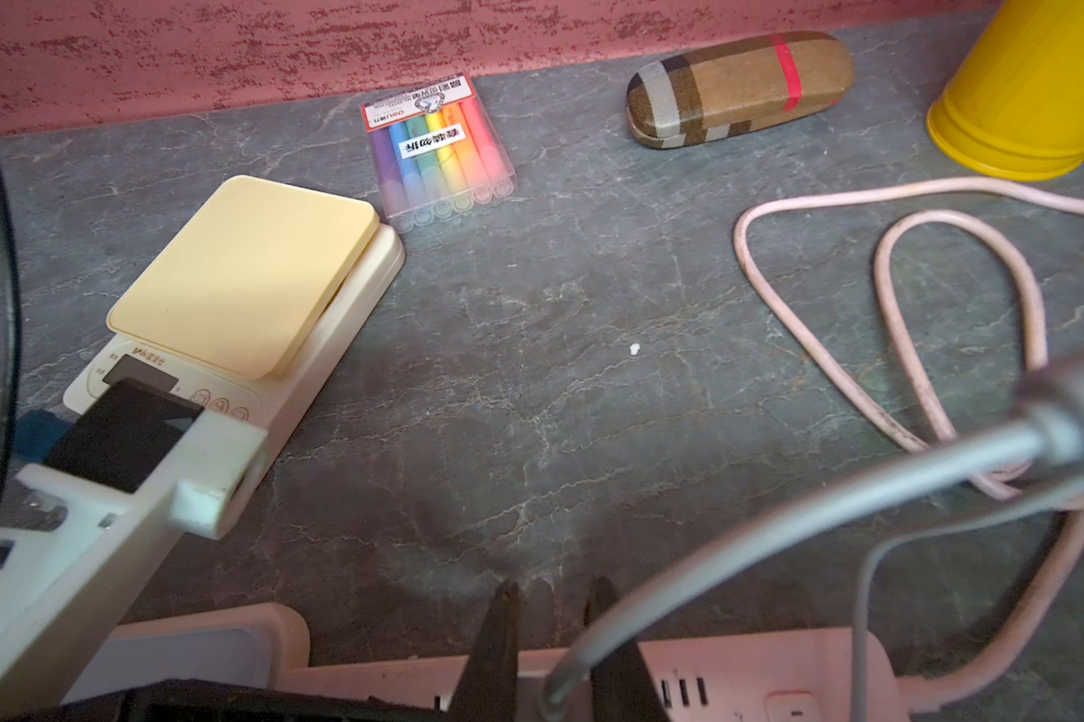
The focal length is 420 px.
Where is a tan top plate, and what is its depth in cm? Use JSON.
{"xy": [231, 296], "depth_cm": 24.7}
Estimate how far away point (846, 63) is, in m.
0.30
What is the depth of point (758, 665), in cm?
15.2
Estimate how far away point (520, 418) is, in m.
0.23
